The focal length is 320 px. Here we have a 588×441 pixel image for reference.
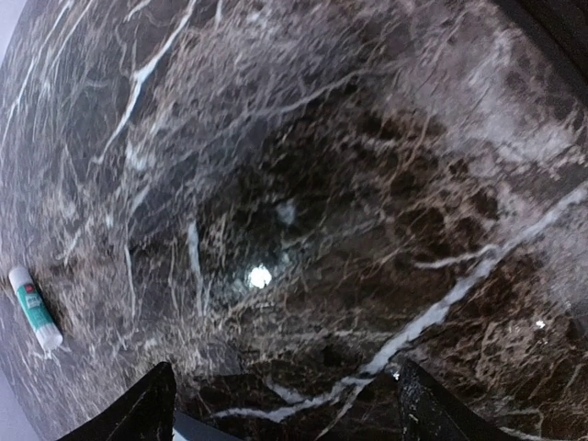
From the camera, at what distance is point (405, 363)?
9.4 centimetres

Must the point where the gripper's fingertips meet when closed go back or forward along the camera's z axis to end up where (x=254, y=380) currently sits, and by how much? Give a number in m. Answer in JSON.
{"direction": "forward", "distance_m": 0.031}

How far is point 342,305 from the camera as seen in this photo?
103 millimetres

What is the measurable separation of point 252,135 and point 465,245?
0.080 m

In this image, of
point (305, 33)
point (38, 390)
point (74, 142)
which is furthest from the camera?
point (38, 390)

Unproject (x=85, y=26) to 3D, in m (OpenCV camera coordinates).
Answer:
(-0.138, -0.135, 0.159)

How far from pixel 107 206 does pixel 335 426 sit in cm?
16.0

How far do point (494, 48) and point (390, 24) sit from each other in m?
0.034

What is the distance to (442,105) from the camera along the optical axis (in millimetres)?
81

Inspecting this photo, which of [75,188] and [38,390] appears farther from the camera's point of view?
[38,390]

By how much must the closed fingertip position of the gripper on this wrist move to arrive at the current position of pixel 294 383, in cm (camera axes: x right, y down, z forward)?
(0.3, 1.4, 2.2)

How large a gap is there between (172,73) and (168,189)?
0.173ft

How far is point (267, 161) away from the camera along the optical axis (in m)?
0.109

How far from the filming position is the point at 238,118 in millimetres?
112

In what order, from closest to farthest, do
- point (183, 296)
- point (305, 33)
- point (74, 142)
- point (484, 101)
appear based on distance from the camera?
point (484, 101) → point (305, 33) → point (183, 296) → point (74, 142)

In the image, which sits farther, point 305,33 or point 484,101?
point 305,33

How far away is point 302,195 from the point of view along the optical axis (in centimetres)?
10.5

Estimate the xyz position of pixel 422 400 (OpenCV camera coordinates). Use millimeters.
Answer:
(37, 48, 70)

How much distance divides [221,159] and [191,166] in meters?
0.016

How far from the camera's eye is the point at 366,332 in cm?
10.0

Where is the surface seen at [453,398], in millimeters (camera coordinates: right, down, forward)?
(44, 46, 65)

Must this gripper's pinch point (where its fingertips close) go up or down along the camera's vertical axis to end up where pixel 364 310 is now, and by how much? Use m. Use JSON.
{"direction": "up", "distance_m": 0.022}

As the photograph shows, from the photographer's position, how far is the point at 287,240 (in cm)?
10.9

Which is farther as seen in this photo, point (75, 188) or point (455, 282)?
point (75, 188)

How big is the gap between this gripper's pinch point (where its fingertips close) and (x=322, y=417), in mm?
38

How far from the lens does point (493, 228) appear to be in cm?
7.8

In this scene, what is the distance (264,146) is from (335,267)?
49 millimetres
